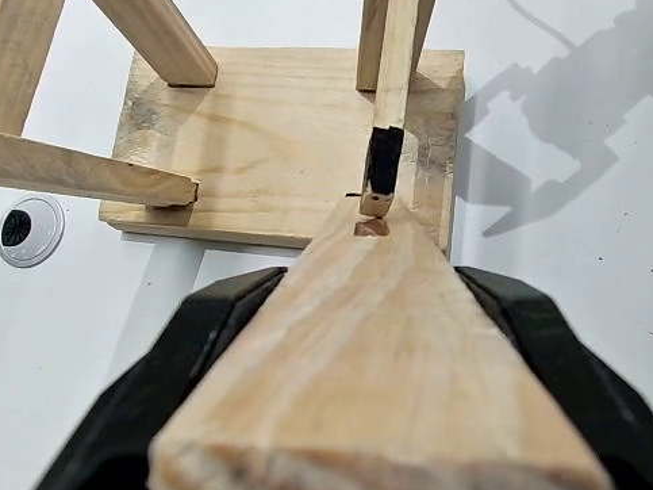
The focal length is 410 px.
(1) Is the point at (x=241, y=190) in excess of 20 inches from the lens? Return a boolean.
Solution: false
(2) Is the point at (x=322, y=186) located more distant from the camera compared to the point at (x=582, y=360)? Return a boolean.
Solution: true
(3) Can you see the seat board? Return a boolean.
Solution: true
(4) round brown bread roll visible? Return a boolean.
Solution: false
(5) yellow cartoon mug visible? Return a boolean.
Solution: false
